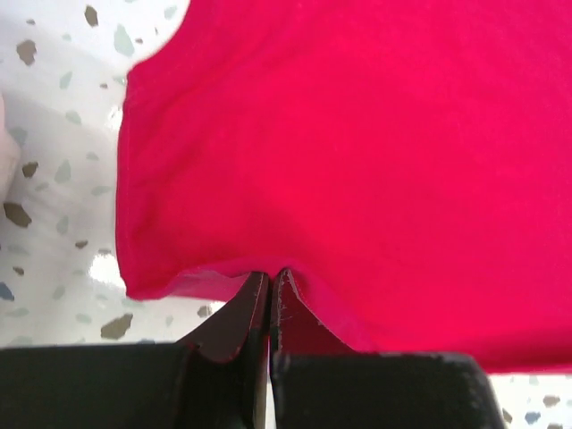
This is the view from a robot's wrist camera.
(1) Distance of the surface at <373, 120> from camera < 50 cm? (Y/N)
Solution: Y
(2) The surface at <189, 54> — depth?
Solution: 25.8 cm
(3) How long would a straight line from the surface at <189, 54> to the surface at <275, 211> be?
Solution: 13.4 cm
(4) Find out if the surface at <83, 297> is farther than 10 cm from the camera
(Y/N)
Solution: Y
